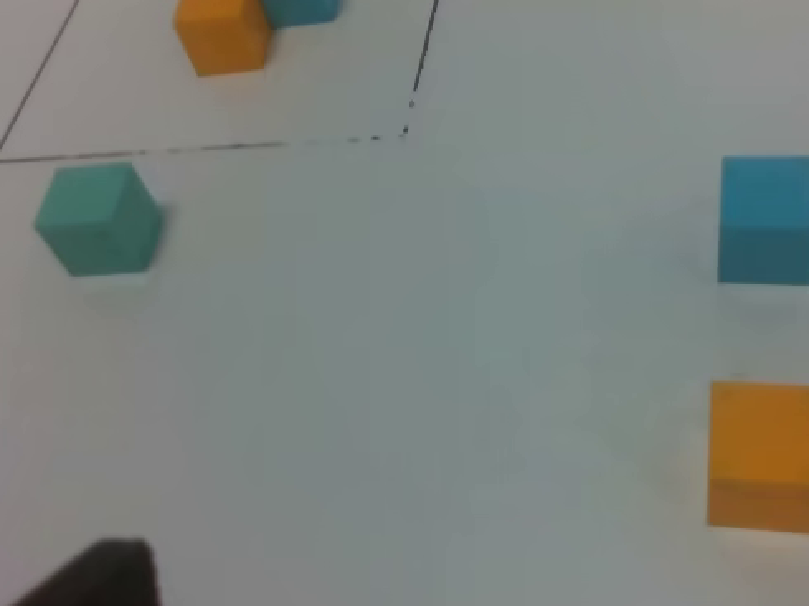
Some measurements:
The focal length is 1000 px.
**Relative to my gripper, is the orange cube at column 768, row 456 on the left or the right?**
Right

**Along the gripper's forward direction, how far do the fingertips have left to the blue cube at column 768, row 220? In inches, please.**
11.7 inches

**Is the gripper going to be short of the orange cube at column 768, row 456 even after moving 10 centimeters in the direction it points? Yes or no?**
Yes

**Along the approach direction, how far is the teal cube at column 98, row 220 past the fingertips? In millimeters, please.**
361 millimeters

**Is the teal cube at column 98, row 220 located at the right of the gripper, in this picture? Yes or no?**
No

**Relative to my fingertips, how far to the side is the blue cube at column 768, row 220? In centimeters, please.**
Right: 12.6 centimeters

